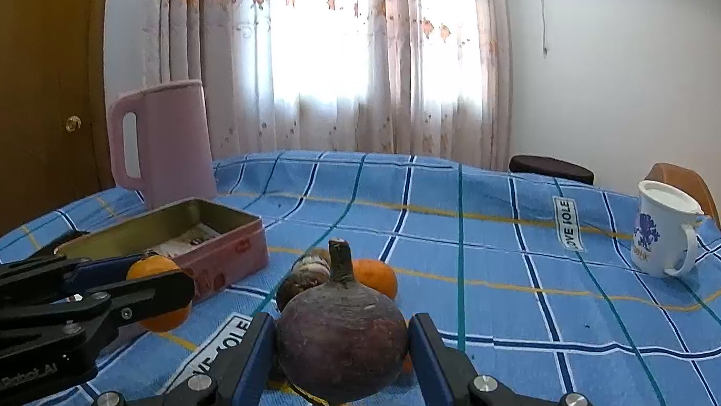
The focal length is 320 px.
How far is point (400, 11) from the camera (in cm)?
131.6
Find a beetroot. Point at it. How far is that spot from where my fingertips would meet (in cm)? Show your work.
Where the fingertips would meet: pixel (342, 325), depth ≈ 12.9 cm
Beetroot: pixel (343, 345), depth ≈ 10.0 cm
Forward = object depth - fingertip depth = 10.0 - 12.9 = -2.9 cm
Right of the fingertips ≈ 0.0 cm
Down from the fingertips ≈ -0.1 cm
Straight-line distance = √(forward² + right² + down²) = √((-2.9)² + 0.0² + (-0.1)²) = 2.9 cm
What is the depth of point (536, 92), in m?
1.976
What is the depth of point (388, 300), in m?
0.117
